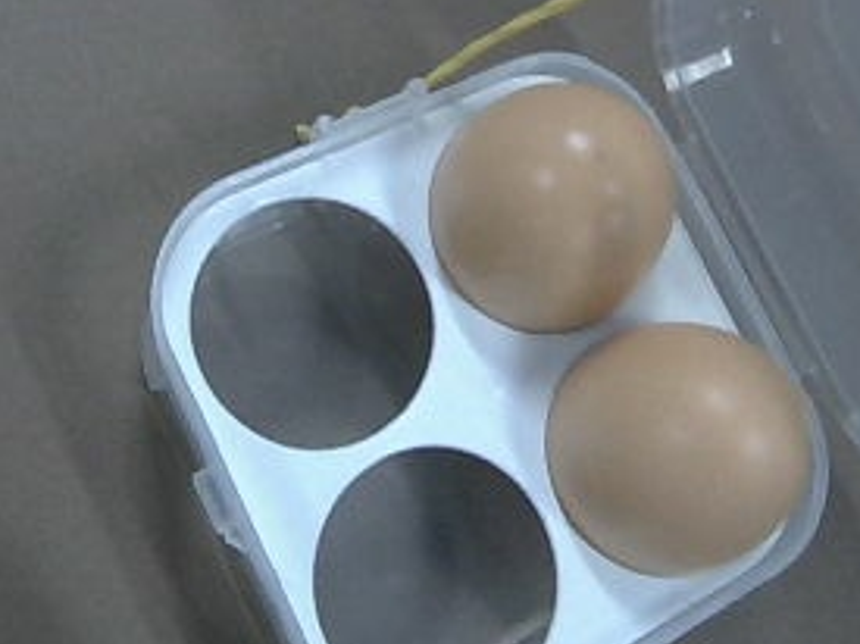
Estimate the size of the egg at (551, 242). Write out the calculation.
Actual size ~ 4.2 cm
Edge pixels: (551, 85), (551, 329)
Size in the image = 329 - 85 = 244 px
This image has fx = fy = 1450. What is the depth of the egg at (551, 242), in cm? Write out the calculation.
Depth = focal length * actual size / size in the image = 1450 * 4.2 / 244 = 25.0 cm
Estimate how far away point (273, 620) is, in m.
0.24
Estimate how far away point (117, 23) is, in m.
0.28
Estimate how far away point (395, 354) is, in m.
0.28
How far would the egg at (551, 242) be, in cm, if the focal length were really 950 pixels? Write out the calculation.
Depth = focal length * actual size / size in the image = 950 * 4.2 / 244 = 16.4 cm
